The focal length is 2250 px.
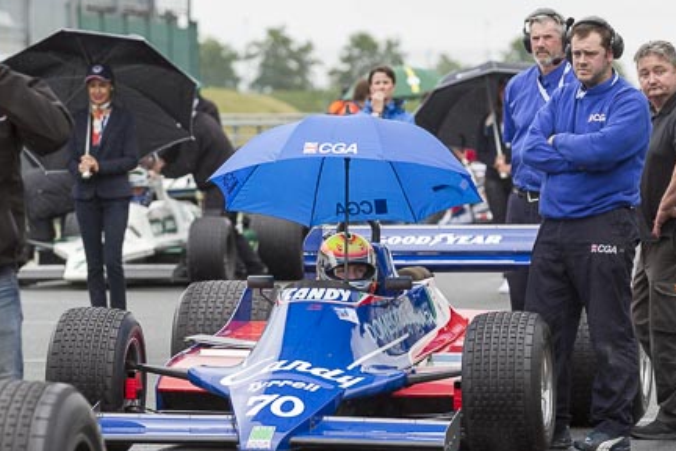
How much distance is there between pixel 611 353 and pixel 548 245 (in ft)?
2.00

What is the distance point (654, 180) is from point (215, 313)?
2.49 meters

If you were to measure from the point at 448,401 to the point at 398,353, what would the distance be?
0.48 m

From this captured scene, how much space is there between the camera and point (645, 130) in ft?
35.5

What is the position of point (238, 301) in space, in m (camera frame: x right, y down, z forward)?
(-0.54, 0.41, 12.24)

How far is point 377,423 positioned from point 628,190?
1.73 m

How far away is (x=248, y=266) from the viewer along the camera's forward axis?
22106mm

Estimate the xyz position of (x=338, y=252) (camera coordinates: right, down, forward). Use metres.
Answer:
(0.00, 0.14, 11.40)

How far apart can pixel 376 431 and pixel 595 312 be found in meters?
1.37

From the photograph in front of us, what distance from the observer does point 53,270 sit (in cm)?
2354

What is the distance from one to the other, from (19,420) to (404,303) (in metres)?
5.25

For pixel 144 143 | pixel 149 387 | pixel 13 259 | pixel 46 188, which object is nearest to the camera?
pixel 13 259

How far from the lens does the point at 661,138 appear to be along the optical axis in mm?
11684

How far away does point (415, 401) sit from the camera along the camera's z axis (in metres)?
11.0

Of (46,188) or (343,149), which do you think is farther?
(46,188)

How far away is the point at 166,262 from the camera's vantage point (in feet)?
77.6

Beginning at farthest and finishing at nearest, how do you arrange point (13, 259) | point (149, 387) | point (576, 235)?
point (149, 387) > point (576, 235) > point (13, 259)

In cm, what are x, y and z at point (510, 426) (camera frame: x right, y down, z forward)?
(79, 92, 1030)

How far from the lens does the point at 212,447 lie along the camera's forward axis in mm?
11113

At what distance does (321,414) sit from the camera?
33.8 ft

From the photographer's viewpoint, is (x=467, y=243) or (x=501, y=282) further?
(x=501, y=282)

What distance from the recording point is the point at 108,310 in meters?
11.3

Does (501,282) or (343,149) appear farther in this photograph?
(501,282)
